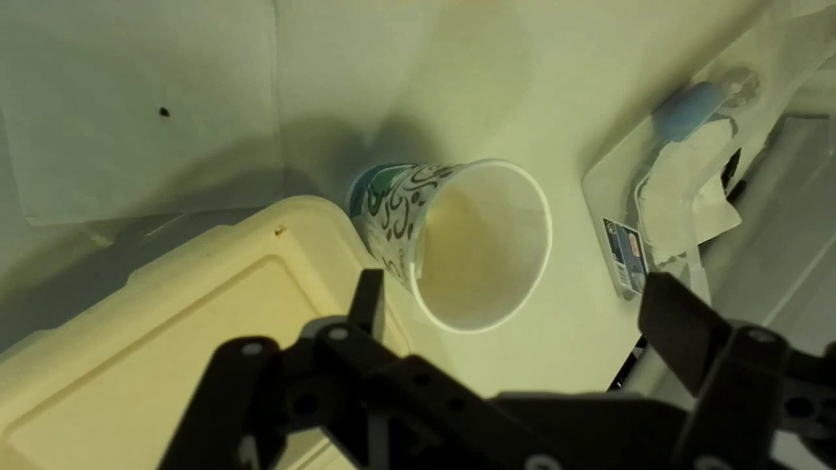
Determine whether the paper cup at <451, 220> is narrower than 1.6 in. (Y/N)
N.
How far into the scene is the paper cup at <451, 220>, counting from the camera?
30.9 cm.
